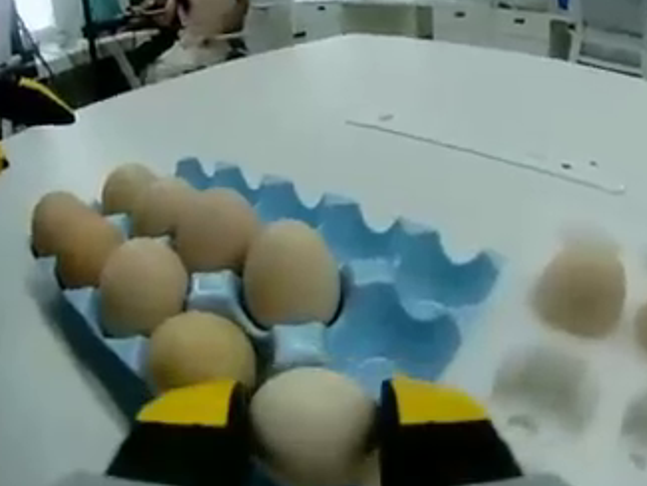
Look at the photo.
Input: i need the depth for the surface at (586, 102)
Options: 188 millimeters | 301 millimeters | 482 millimeters
Output: 482 millimeters
Input: depth from camera for the surface at (634, 6)
Options: 1035 millimeters | 1502 millimeters | 2180 millimeters | 713 millimeters
Output: 1502 millimeters
Input: whats closer to the camera the surface at (341, 255) or the surface at (325, 385)
Options: the surface at (341, 255) | the surface at (325, 385)
Output: the surface at (325, 385)
Input: Guess how far the surface at (114, 118) is from the lens.
Options: 341 millimeters | 543 millimeters | 865 millimeters
Output: 543 millimeters
Input: Tell me how far into the scene the surface at (98, 10) sits, measured from the camera.
Options: 1435 millimeters | 944 millimeters
Output: 1435 millimeters
Input: Estimate depth: the surface at (496, 309).
Options: 318 millimeters | 225 millimeters | 113 millimeters | 159 millimeters
Output: 159 millimeters
Input: What's the straight distance from the surface at (341, 255) over to the surface at (325, 385)?
Options: 165 millimeters | 115 millimeters | 80 millimeters
Output: 115 millimeters
